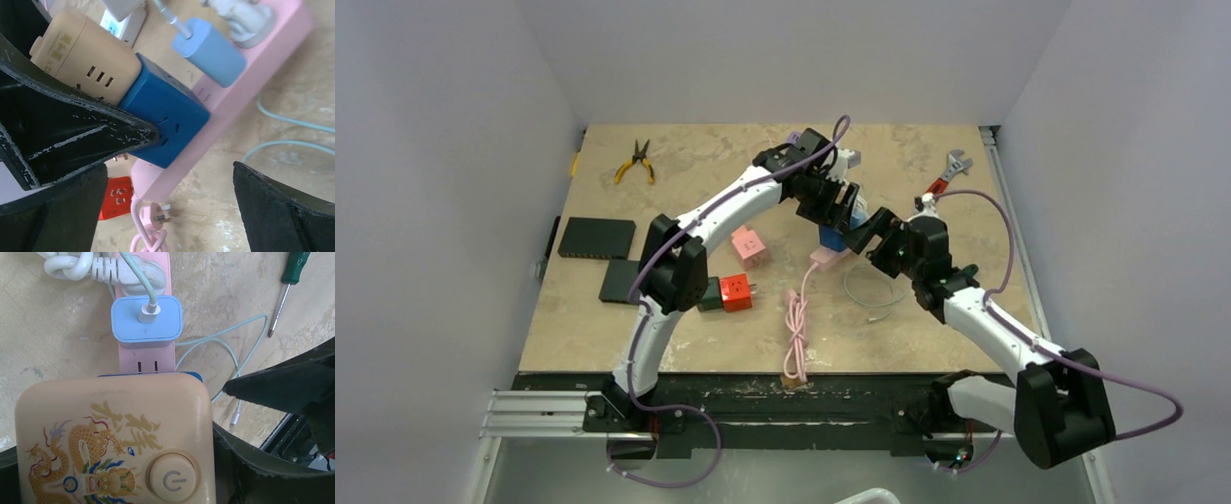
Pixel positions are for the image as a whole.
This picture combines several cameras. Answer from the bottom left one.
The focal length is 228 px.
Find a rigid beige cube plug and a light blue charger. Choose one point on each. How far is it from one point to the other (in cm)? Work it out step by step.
Rigid beige cube plug: pixel (113, 429), depth ≈ 6.4 cm
Light blue charger: pixel (146, 321), depth ≈ 13.2 cm
Offset across the image ≈ 4.8 cm
Depth offset = 13.2 - 6.4 = 6.8 cm
Straight-line distance = sqrt(offset across the image^2 + depth offset^2) = sqrt(4.8^2 + 6.8^2) = 8.3 cm
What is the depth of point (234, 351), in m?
0.307
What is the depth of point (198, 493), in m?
0.064
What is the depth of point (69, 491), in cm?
6.5
